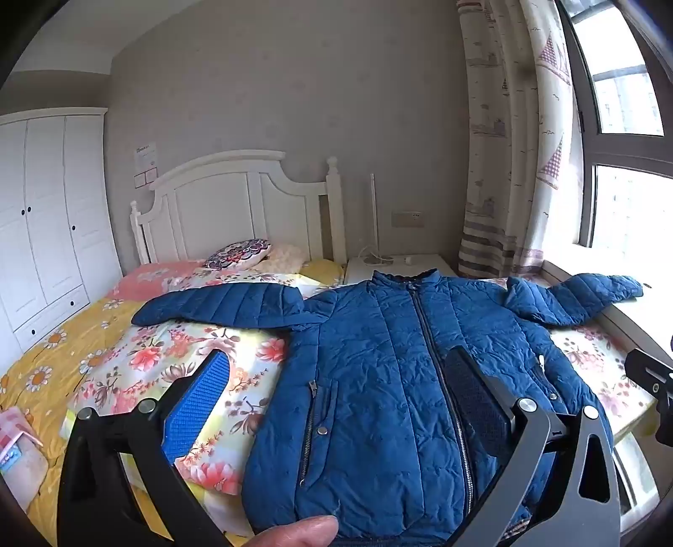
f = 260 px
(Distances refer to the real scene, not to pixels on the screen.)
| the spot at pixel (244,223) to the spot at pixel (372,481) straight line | 140 cm |
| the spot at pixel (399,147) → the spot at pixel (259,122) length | 77 cm |
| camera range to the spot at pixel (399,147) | 118 cm |
